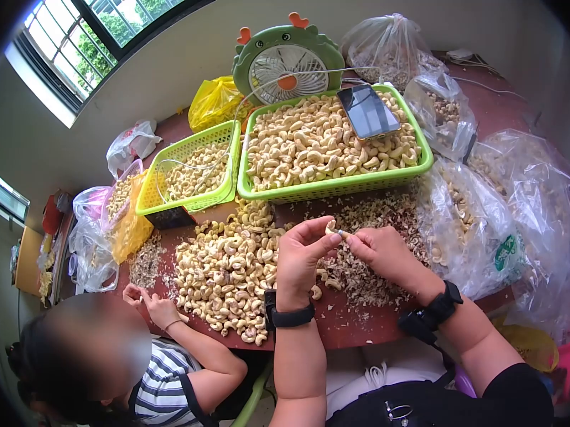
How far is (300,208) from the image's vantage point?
44.2 cm

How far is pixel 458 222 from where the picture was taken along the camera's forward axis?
0.932 feet

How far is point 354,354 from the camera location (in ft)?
1.317

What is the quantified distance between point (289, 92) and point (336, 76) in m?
0.120

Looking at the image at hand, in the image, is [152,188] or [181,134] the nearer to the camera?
[152,188]

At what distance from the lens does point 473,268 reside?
0.229 m

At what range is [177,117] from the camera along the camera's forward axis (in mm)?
899

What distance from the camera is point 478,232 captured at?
214 mm

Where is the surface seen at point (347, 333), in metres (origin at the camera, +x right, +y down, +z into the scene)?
(0.101, 0.195, 0.309)

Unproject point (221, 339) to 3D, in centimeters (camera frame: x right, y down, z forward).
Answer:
(-12.9, 24.7, 37.0)

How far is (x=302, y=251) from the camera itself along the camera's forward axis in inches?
11.06

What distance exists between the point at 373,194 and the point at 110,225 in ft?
2.846

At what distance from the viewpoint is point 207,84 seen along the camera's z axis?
1.931 ft

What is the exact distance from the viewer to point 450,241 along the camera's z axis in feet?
0.928

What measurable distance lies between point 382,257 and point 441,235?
0.128m

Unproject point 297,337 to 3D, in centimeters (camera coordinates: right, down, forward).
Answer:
(1.7, 17.4, 27.2)

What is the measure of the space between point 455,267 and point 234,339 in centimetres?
41.6

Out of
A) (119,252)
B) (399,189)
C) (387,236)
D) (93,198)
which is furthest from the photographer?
(93,198)

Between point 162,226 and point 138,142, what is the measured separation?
21.30 inches

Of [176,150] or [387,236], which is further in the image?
[176,150]

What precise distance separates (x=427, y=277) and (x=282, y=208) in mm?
303

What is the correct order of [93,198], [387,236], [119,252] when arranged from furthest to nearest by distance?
[93,198] > [119,252] > [387,236]

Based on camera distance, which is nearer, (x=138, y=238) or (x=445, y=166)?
(x=445, y=166)
